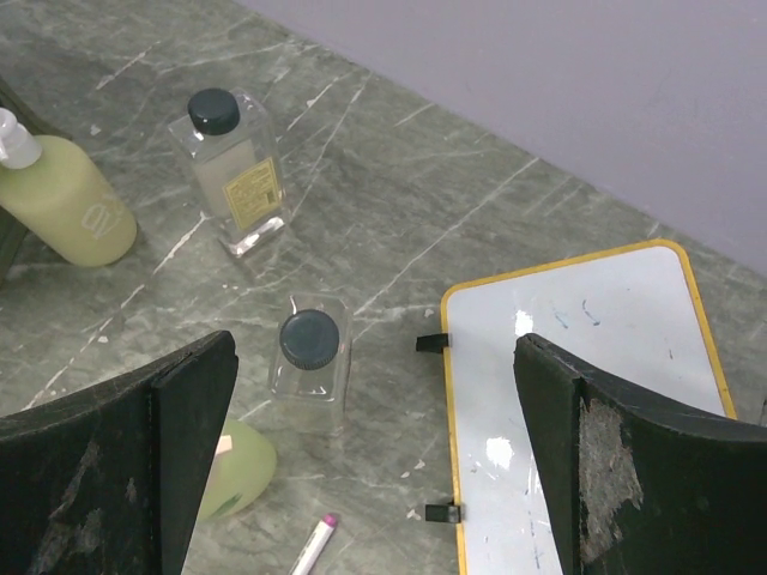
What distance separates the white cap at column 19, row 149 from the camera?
34.8 centimeters
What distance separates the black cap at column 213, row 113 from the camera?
34.1 centimeters
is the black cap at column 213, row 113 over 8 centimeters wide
no
